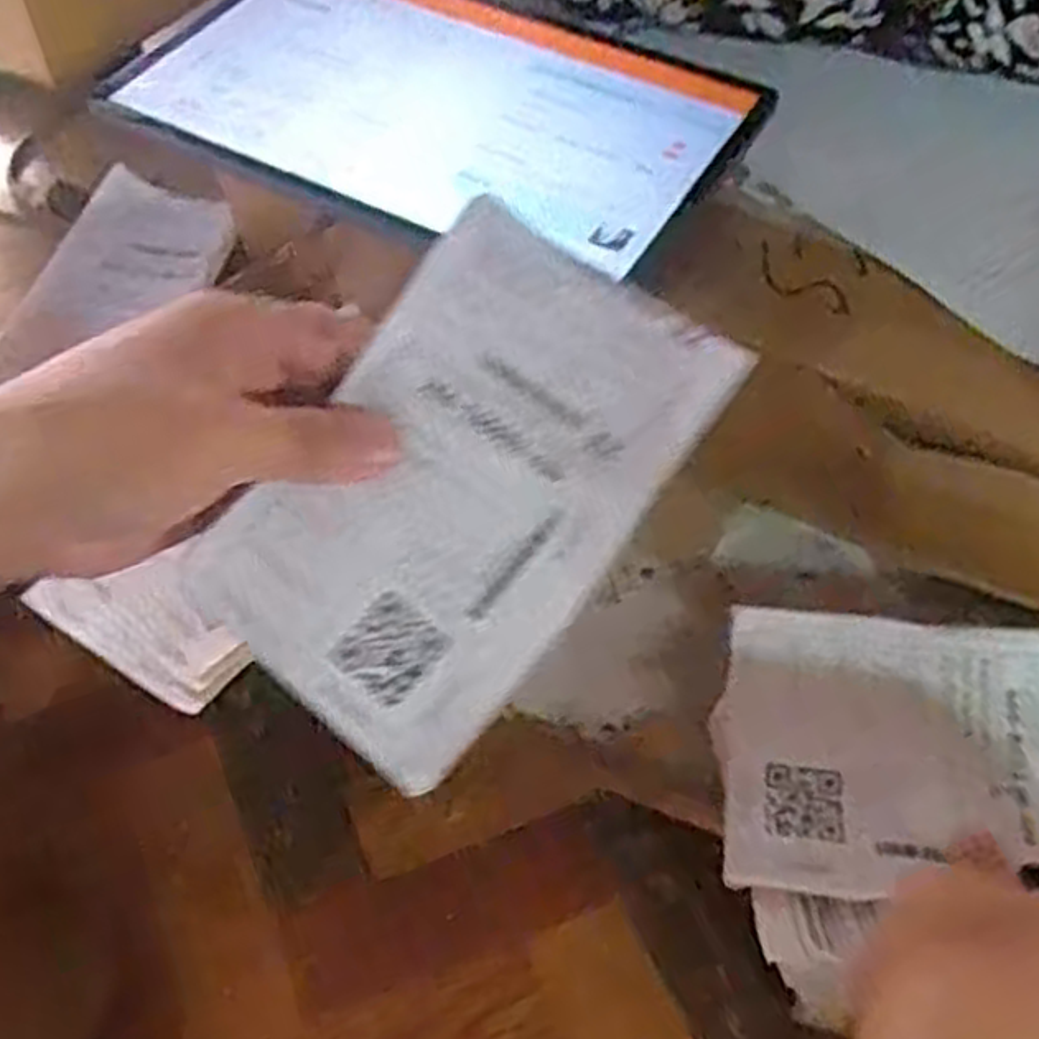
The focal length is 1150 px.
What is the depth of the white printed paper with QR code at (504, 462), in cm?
33.1
